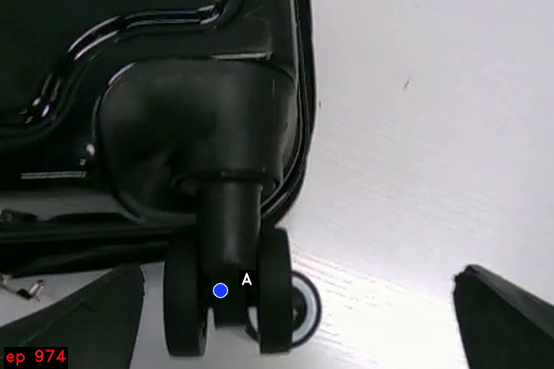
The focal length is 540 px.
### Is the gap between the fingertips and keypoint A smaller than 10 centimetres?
yep

